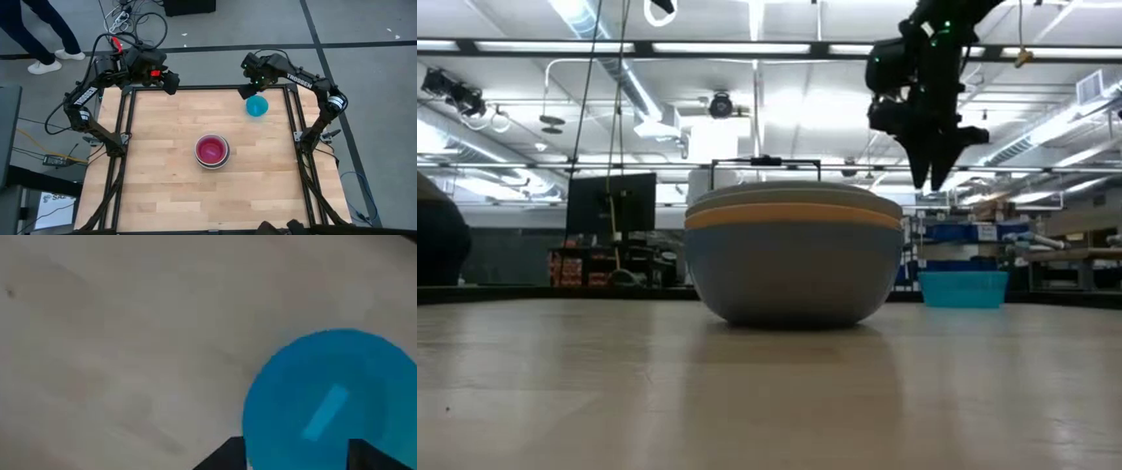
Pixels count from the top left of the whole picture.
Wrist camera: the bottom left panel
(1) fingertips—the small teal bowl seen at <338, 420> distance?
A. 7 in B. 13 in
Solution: A. 7 in
